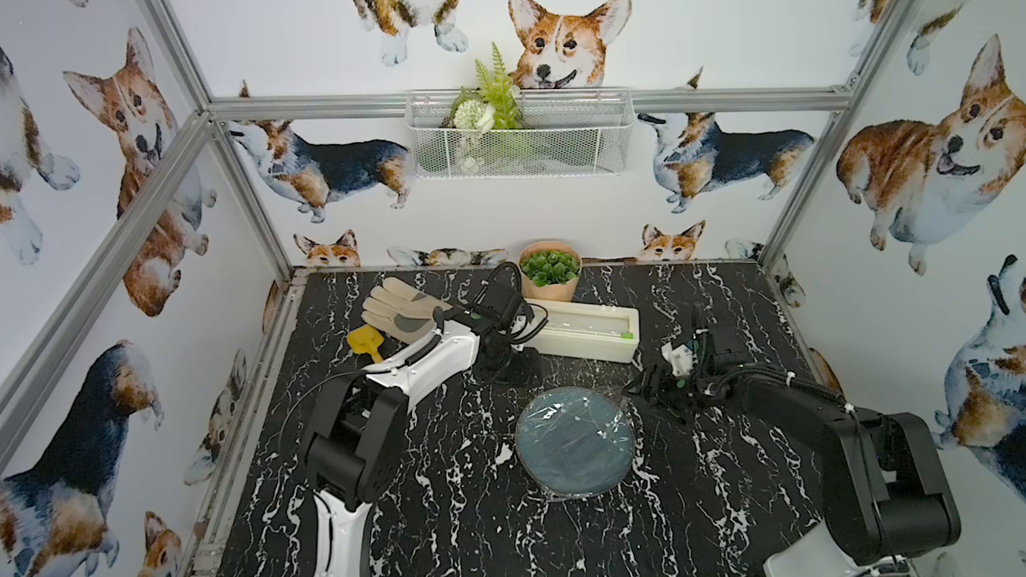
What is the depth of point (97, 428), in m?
0.69
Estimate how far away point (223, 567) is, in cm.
81.7
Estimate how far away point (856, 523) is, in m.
0.47
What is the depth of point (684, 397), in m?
0.82
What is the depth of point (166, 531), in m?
0.82
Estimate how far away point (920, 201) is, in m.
0.83
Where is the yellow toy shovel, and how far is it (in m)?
(365, 339), 1.088 m
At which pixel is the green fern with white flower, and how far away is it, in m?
(491, 103), 0.835 m
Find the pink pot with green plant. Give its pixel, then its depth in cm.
(549, 270), 103.4 cm
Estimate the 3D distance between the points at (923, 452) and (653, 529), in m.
0.46
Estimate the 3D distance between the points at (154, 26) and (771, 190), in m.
1.21
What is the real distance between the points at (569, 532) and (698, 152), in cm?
78.6
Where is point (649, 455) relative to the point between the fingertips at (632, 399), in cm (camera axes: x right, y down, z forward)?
3.0, 10.1, -0.6
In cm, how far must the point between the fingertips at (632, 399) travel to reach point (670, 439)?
10.8
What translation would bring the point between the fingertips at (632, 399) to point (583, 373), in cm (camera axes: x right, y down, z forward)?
-7.2, -3.4, 11.3
